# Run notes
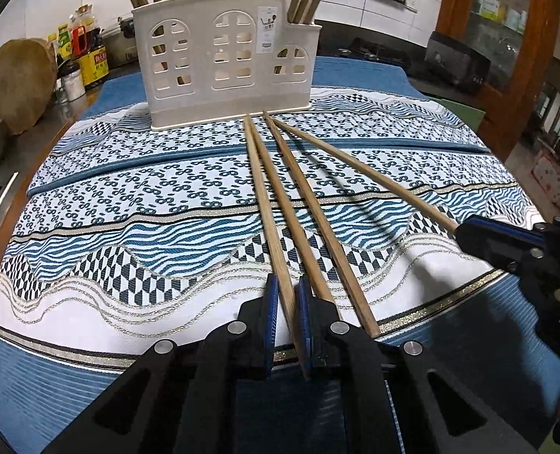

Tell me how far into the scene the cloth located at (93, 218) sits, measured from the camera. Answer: The distance from the camera to the cloth located at (93, 218) comes out to 150 millimeters.
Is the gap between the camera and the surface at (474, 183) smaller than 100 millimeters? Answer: no
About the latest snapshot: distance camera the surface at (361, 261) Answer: Seen from the camera, the surface at (361, 261) lies at a depth of 144 millimeters.
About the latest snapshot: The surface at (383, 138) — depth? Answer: From where the picture was taken, the surface at (383, 138) is about 232 millimeters away.
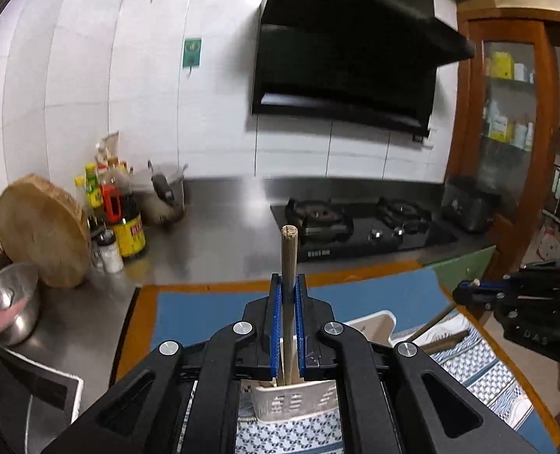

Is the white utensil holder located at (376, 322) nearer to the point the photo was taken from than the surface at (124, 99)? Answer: yes
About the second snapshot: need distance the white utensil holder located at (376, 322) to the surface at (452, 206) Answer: From the white utensil holder located at (376, 322) to the surface at (452, 206) it is 1008 millimeters.
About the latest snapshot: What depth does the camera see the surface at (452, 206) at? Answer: The surface at (452, 206) sits 956 millimeters from the camera.
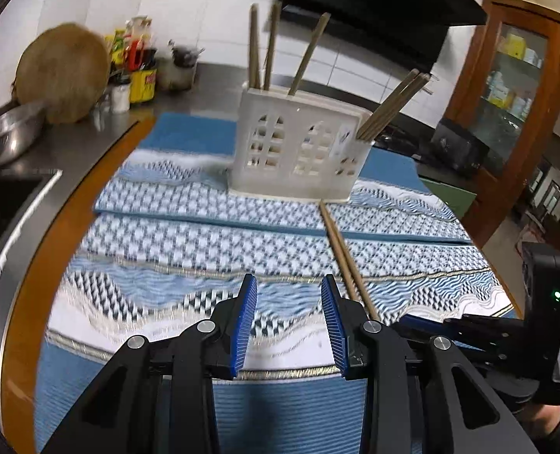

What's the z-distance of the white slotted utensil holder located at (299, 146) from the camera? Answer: The depth of the white slotted utensil holder located at (299, 146) is 284 millimeters.
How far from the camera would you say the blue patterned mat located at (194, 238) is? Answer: The camera sees the blue patterned mat located at (194, 238) at a depth of 250 millimeters.
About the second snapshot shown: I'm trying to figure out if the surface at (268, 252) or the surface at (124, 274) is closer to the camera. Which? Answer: Of the surface at (268, 252) and the surface at (124, 274), the one in front from the camera's view is the surface at (124, 274).
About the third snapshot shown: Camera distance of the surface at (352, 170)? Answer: The surface at (352, 170) has a depth from the camera of 334 millimeters.
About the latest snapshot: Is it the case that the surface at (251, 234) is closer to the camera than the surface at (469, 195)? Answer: yes
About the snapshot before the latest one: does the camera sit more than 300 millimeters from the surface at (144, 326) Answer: yes
